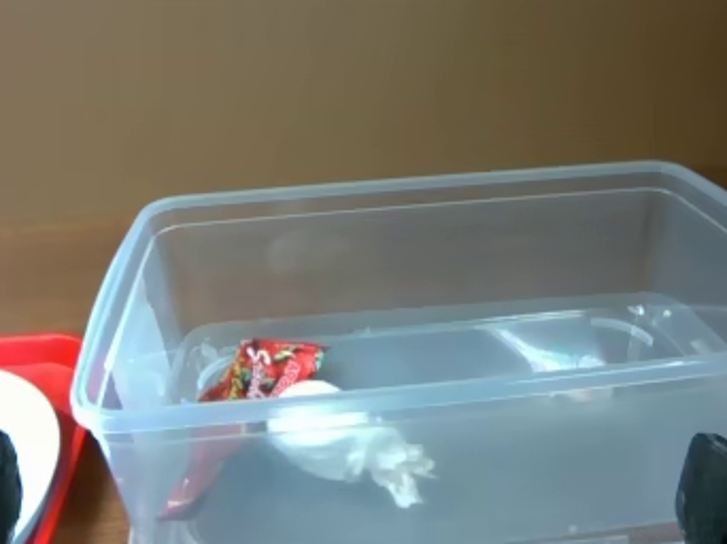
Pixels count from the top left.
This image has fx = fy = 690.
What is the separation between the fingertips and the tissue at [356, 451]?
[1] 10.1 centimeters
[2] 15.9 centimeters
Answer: 2
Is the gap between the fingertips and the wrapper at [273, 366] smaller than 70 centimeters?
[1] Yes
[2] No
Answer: 1
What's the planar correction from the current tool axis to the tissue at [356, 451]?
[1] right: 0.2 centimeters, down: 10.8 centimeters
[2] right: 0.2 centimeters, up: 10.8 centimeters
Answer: 1
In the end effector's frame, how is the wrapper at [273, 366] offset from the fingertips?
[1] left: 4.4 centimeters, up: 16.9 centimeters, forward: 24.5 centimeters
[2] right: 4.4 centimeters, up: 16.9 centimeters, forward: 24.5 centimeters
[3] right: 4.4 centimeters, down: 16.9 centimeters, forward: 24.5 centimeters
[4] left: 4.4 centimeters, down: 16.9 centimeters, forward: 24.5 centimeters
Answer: 4
